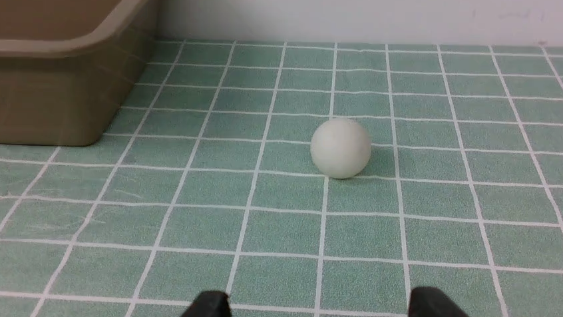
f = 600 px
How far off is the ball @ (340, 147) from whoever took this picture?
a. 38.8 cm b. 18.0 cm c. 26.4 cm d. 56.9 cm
a. 38.8 cm

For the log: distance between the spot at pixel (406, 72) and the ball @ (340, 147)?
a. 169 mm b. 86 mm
a. 169 mm

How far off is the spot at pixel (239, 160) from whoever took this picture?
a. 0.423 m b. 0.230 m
a. 0.423 m

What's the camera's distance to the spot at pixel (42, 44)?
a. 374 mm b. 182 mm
a. 374 mm

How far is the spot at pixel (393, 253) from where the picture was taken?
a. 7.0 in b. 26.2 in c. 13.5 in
c. 13.5 in

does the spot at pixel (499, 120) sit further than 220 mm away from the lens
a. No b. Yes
b. Yes

